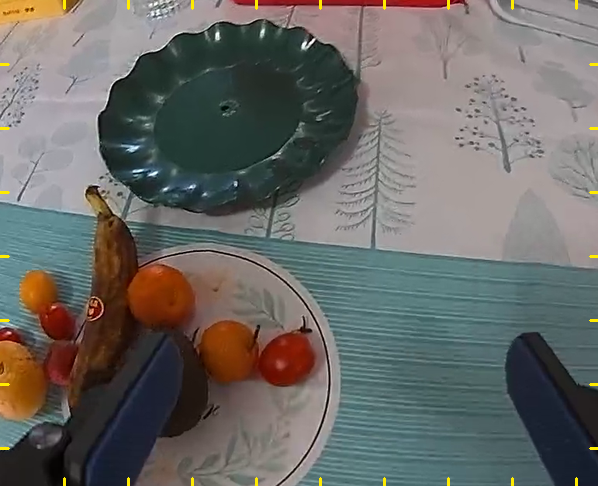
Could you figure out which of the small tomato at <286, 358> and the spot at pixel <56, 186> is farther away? the spot at pixel <56, 186>
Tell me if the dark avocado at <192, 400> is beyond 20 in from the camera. no
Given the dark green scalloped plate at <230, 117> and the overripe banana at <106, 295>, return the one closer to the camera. the overripe banana
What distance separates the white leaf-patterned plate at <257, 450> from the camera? 11.4 in
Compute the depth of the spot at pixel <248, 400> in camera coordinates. 12.1 in
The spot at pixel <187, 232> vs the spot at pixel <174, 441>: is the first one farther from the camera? yes
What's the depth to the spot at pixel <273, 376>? 11.6 in
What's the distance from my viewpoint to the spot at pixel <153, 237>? 14.8 in
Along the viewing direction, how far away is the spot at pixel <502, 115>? 16.4 in
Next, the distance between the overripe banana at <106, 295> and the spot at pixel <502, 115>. 15.1 in
